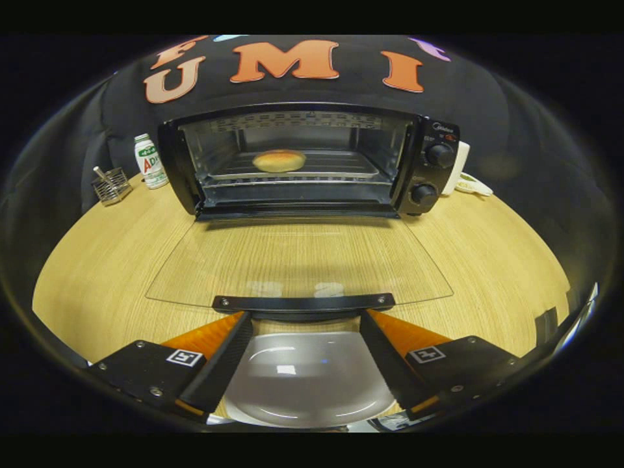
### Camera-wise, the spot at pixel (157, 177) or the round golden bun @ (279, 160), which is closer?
round golden bun @ (279, 160)

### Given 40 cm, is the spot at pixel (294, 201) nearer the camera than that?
Yes

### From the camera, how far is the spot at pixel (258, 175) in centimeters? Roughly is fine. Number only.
29

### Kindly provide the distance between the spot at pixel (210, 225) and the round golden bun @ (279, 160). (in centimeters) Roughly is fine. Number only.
16

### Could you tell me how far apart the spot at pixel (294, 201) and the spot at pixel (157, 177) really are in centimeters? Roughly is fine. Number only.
49

